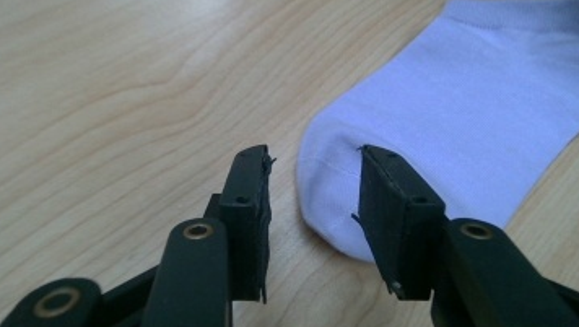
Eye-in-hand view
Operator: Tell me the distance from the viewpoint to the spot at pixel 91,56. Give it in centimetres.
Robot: 17
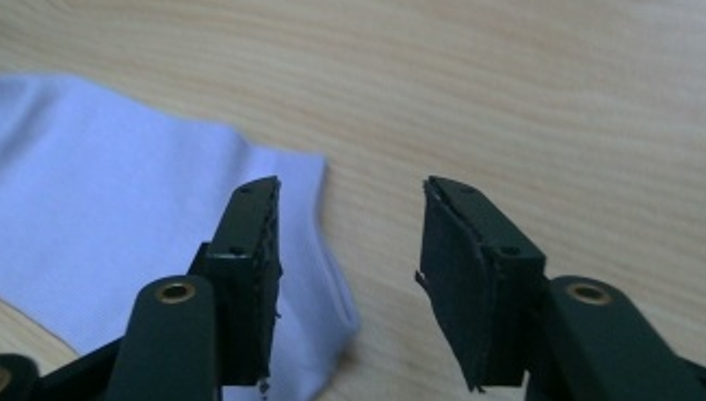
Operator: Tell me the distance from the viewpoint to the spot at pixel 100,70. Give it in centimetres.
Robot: 18
